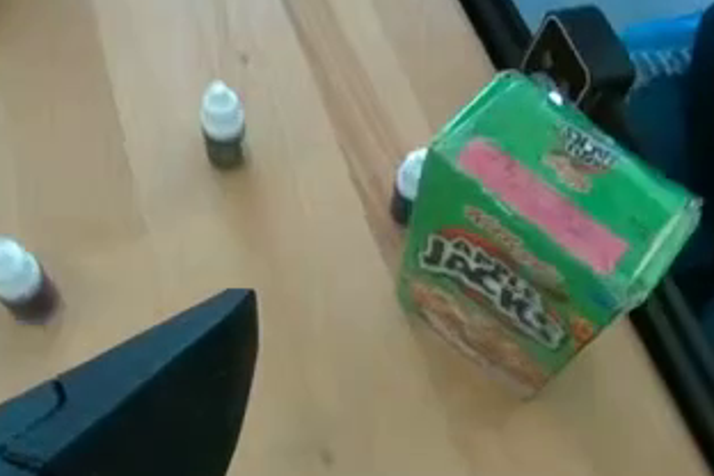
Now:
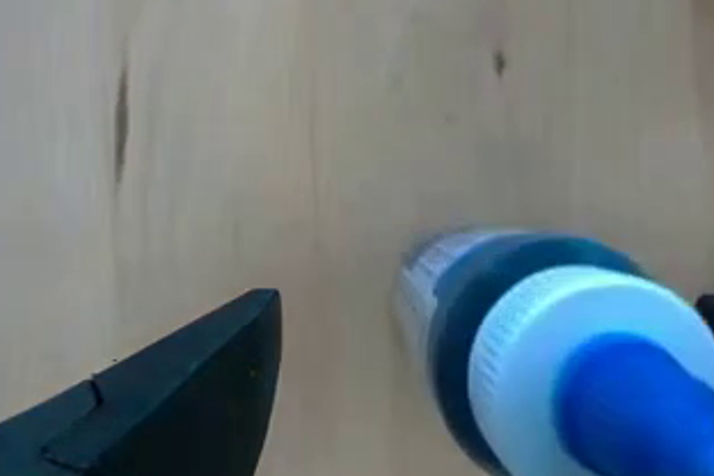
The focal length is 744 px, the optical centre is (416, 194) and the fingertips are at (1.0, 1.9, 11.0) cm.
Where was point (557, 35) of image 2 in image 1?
[357, 431]
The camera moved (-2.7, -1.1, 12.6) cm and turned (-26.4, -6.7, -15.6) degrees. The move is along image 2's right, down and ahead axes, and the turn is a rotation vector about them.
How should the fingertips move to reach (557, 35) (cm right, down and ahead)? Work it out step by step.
Match in image 1: (357, 431)
Lens distortion: small
Corrected for the turn = (357, 431) rotated by (26.4, 6.7, 15.6) degrees = (432, 71)
Disparity in x = 432 - 557 = -125 px
Pixels from centre = 432 - 416 = 16 px
Depth = (focal length * move right - pixels from centre * move ahead) / disparity = (744 * (-2.7) - 16 * 12.6) / (-125) = (-2008.8 - 201.6) / (-125) = -2210.4 / (-125) = 17.7 cm
Right of the camera = (x - centre x) * depth / focal length = (557 - 416) * 17.7 / 744 = 3.4 cm
Down from the camera = (y - centre y) * depth / focal length = (35 - 194) * 17.7 / 744 = -3.8 cm
From the fingertips = (right, down, depth) - fingertips = (3.4, -3.8, 17.7) - (1.0, 1.9, 11.0) = (2.4, -5.7, 6.7) cm
Between the fingers? no
